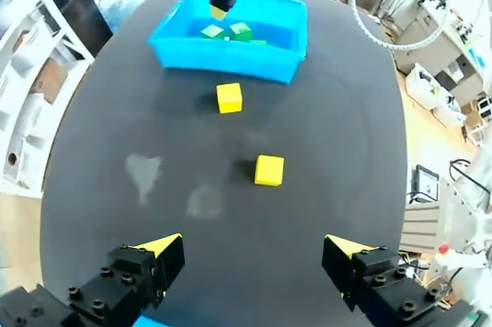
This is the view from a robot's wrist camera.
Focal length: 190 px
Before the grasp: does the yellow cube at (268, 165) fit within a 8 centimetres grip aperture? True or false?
True.
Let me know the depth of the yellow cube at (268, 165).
22.7 centimetres.
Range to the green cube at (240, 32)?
26.3 centimetres.
